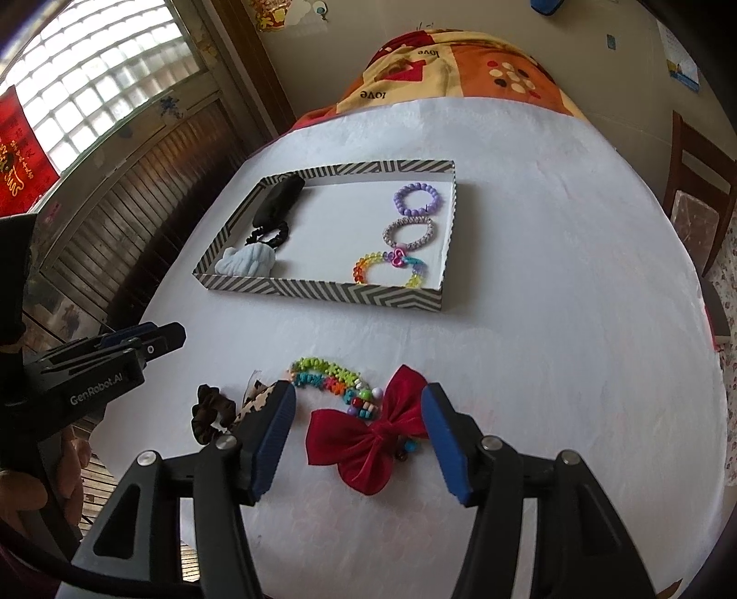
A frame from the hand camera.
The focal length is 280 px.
1. what is distance of the spot at (447, 471) to the camera
(A) 178 millimeters
(B) 78 millimeters
(C) 118 millimeters
(D) 52 millimeters
B
2. Pick the farther one: the red velvet bow @ (368, 437) or the striped tray @ (322, 291).
(A) the red velvet bow
(B) the striped tray
B
3. Hey, which is nearer the camera, the spot at (480, 374) or the spot at (152, 335)?
(A) the spot at (480, 374)
(B) the spot at (152, 335)
B
4. The spot at (134, 291) vs the leopard bow @ (210, 409): is the first one farther from the camera?
(A) Yes
(B) No
A
5. which is nearer, the spot at (412, 180) or the spot at (530, 318)
(A) the spot at (412, 180)
(B) the spot at (530, 318)
B
6. From where this photo was taken, how far away is the spot at (195, 367)?
(A) 305 millimeters
(B) 153 millimeters
(C) 606 millimeters
(D) 77 millimeters
A
